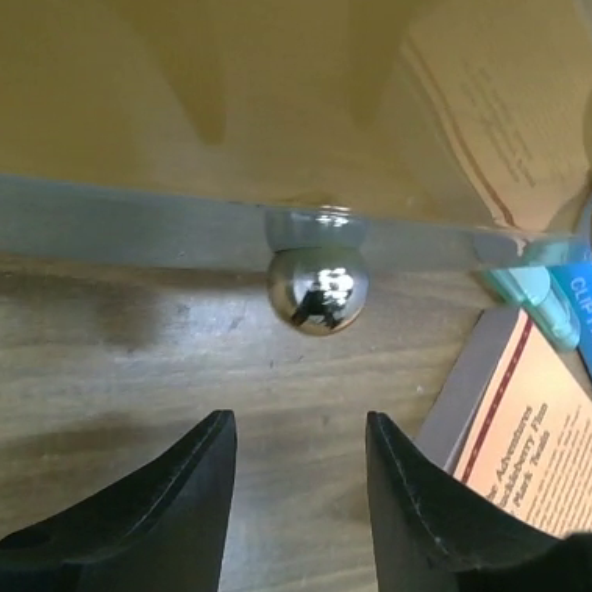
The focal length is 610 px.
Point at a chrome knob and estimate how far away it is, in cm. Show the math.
Pixel: (316, 283)
Edge pixels: (267, 291), (366, 291)
Span in pixels = 366 - 267 = 99 px
True span ≈ 2.1 cm
Depth = focal length × true span / span in pixels = 610 × 2.1 / 99 = 12.9 cm
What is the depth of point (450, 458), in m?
0.218
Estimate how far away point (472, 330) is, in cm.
25.7
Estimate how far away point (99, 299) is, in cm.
16.8
